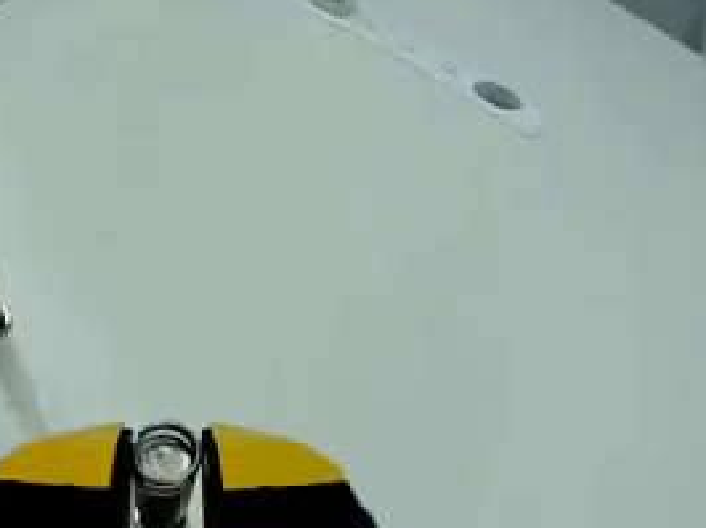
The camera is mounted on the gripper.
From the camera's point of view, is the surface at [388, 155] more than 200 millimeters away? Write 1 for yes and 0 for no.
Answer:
1
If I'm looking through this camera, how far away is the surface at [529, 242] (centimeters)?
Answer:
30.5 centimeters.
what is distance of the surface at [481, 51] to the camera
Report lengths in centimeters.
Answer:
47.9 centimeters.
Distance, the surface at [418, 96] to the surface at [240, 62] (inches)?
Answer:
5.1 inches.
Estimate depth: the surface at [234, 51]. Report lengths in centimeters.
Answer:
37.3 centimeters.
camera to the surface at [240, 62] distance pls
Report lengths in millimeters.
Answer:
362 millimeters.
